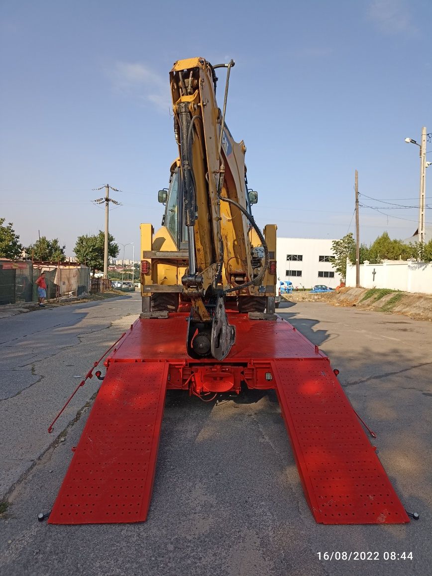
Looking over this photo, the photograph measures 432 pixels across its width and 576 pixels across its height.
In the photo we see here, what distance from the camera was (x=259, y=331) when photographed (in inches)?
248

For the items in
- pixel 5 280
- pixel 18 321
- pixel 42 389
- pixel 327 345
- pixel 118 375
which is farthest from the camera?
pixel 5 280

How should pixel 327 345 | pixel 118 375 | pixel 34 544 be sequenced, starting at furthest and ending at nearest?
pixel 327 345 > pixel 118 375 > pixel 34 544

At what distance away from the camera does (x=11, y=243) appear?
34219mm

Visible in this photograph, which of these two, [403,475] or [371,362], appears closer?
[403,475]

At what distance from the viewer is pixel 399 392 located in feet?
20.8

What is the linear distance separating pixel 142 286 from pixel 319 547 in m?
5.31

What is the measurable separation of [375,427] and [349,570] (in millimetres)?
2568

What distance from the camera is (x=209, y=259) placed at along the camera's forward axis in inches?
181

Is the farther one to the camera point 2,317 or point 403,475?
point 2,317

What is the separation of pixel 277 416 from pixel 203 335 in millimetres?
1515

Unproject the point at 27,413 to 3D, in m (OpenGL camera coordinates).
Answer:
(-2.36, -1.57, -5.17)

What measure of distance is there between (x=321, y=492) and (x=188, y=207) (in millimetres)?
2775

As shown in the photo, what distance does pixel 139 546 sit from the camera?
271 centimetres

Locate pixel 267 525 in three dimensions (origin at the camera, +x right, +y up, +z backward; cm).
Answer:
(37, -170, -296)

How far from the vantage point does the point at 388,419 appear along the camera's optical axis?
513 centimetres

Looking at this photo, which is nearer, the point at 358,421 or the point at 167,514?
the point at 167,514

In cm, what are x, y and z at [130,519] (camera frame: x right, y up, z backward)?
(-61, -165, -294)

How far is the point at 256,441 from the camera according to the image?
438 cm

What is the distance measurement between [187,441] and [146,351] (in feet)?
4.02

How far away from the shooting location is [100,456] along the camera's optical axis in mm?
3400

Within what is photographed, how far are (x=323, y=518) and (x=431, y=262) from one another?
22269 millimetres

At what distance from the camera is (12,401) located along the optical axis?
5.63 meters
